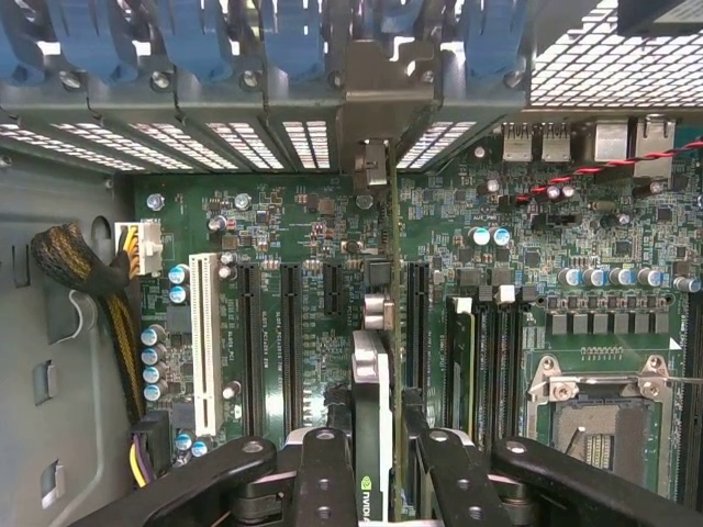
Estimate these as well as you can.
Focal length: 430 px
If you stretched a string from the blue latches at [198, 32] straight to the motherboard at [297, 221], how long would it be? Tell me briefly.
=> I'd say 12.8 centimetres.
If you stretched a string from the spot at [628, 351] straight to the gpu at [371, 361], how long would it be? Tell me briefly.
=> I'd say 15.5 centimetres.
If you stretched a string from the CPU socket at [598, 423] straight to the spot at [610, 337], how long would it be? Tell me briefly.
=> I'd say 4.5 centimetres.
If you stretched a string from the spot at [180, 269] straight to the spot at [664, 79], how long would it be? Tell me briefly.
=> I'd say 20.4 centimetres.
